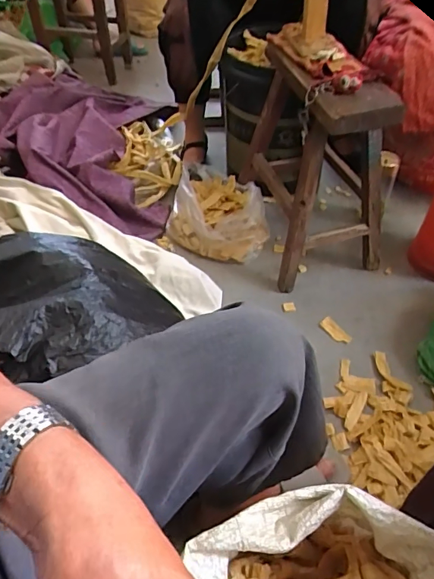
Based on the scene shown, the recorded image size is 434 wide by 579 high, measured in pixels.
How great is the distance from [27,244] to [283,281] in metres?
0.566

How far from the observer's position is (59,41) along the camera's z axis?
203.4cm

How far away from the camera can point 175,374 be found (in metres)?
0.354

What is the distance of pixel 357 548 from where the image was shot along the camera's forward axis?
0.463 metres

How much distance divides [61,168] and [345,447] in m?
0.967

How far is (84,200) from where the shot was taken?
3.937ft

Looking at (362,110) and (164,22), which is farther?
(164,22)

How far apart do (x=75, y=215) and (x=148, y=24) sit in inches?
64.97

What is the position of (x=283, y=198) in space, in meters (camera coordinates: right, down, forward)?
(0.172, -0.235, 1.175)

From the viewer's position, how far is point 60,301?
0.666 metres

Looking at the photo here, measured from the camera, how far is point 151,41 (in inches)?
94.41

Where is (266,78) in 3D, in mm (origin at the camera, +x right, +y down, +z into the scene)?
(119, -512, 1098)

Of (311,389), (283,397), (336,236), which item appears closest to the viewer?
(283,397)

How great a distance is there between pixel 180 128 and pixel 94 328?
42.43 inches

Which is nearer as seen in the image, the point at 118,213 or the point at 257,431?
the point at 257,431

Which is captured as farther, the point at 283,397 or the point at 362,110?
the point at 362,110

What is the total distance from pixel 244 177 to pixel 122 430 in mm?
1002

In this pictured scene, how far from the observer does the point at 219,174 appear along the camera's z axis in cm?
131.5

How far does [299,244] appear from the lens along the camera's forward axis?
101.0 centimetres

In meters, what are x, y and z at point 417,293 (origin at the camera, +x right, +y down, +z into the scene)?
(0.474, 0.009, 1.075)

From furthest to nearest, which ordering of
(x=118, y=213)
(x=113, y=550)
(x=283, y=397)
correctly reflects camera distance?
(x=118, y=213) > (x=283, y=397) > (x=113, y=550)

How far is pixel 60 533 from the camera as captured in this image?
18.7cm

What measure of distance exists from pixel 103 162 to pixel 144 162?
0.544 ft
